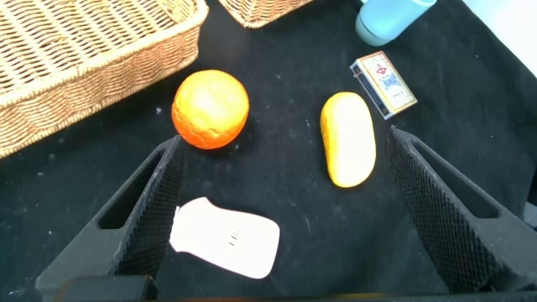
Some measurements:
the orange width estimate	7cm
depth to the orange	23cm
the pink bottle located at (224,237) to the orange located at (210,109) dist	11cm
